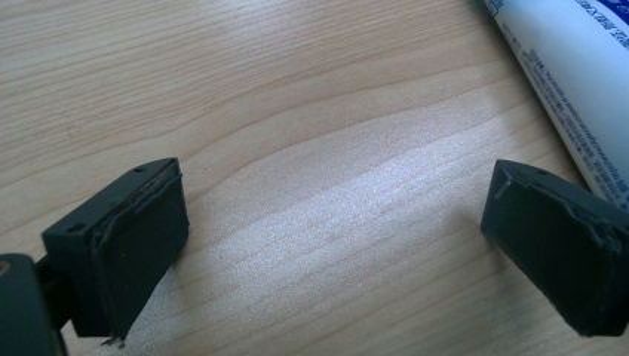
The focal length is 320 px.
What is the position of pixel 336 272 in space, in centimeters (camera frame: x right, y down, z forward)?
(0.6, 2.8, 9.6)

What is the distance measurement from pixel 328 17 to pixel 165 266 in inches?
4.49

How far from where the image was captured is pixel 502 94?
0.122 meters

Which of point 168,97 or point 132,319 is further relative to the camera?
point 168,97

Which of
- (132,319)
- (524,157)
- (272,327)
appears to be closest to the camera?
(132,319)

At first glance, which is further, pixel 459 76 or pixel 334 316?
pixel 459 76

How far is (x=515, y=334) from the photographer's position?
0.296ft

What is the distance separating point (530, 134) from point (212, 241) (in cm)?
11.6

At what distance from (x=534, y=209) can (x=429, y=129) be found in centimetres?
5.4

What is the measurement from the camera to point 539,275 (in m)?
0.068

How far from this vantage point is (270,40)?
12.9 cm

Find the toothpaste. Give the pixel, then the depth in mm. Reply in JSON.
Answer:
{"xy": [564, 73], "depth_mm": 104}

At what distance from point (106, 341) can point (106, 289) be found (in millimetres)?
29

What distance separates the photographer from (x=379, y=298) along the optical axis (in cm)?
9.3

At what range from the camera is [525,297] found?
0.094 metres

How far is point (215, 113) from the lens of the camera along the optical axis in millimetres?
116

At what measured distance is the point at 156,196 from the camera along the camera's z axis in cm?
7.4

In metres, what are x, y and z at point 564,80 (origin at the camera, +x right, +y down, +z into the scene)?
(0.081, -0.032, 0.104)

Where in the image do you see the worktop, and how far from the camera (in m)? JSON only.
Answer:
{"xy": [297, 111], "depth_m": 0.117}
